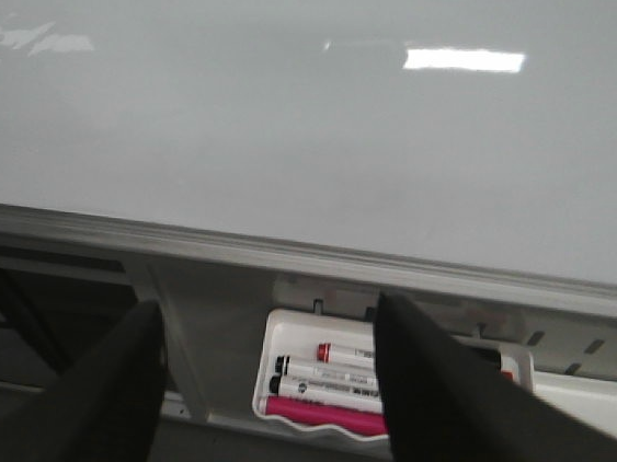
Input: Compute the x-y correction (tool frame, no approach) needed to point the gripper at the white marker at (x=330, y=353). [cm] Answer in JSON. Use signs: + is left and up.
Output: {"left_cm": -5, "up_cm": -19}
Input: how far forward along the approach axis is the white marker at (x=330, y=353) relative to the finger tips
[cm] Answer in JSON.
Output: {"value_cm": 24}
